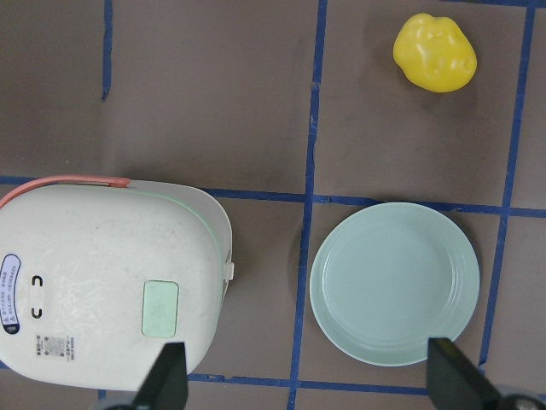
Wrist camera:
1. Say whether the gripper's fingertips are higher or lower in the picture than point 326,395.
higher
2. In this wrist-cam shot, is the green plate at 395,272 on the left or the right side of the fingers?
right
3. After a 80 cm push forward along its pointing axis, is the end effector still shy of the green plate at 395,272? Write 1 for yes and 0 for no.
0
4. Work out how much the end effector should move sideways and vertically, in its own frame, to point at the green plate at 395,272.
right 13.5 cm and down 6.1 cm
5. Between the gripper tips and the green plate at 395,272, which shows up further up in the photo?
the green plate at 395,272
